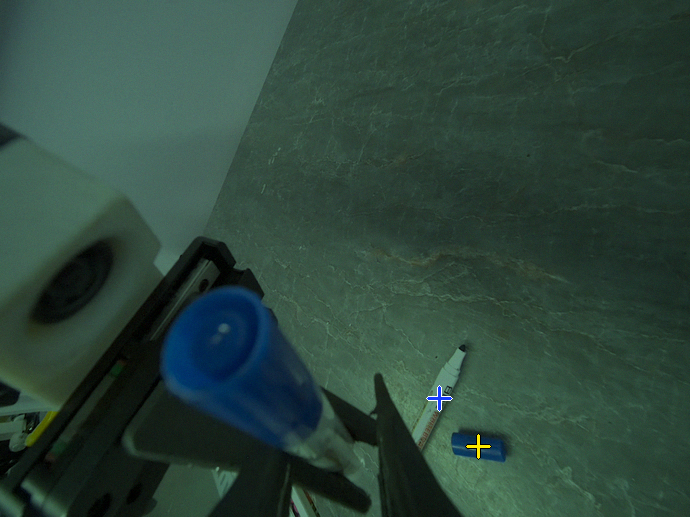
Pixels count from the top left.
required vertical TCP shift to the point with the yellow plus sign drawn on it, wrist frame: 0.123 m down.
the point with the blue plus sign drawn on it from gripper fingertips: 0.170 m.
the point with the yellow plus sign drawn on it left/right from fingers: 0.103 m right.
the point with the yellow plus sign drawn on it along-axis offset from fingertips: 0.062 m.
